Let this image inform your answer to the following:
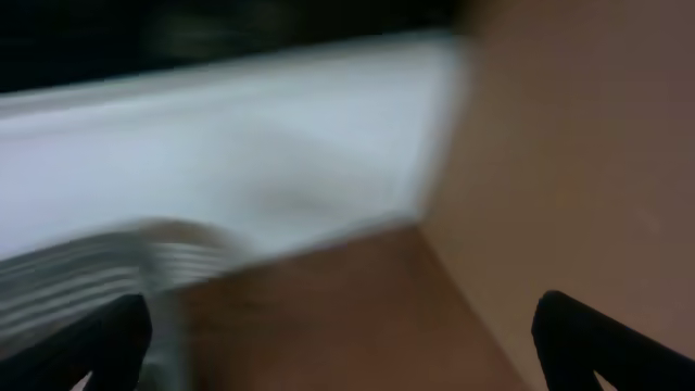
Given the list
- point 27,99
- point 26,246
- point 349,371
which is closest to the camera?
point 27,99

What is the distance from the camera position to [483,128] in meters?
0.54

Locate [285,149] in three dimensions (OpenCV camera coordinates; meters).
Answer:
(-0.092, -0.069, 0.548)

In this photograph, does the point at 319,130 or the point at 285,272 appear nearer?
the point at 319,130

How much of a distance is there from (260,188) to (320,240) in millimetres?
209

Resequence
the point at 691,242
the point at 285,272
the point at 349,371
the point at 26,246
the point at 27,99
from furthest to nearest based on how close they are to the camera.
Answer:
the point at 285,272 → the point at 349,371 → the point at 26,246 → the point at 27,99 → the point at 691,242

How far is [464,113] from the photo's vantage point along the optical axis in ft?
1.86

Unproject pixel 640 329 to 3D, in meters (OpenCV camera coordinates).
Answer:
(0.328, 0.151, 0.387)

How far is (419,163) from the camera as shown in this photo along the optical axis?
0.70 m

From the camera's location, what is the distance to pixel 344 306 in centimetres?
63.8

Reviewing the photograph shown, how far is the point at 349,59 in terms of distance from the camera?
1.638 ft

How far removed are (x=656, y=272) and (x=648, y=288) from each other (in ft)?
0.07

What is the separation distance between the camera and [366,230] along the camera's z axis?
759 mm

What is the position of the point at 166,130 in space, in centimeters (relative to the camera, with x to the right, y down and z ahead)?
(-22.6, -8.0, 44.6)

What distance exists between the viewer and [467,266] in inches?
25.76

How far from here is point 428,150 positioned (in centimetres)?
67.7

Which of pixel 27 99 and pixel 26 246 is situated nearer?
pixel 27 99

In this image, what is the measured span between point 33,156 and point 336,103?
0.38 meters

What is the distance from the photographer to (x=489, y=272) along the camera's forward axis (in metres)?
0.60

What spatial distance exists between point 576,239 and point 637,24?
24.0cm

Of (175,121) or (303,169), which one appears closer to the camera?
(175,121)

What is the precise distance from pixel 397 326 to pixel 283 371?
0.21m

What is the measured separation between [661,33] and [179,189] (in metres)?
0.58
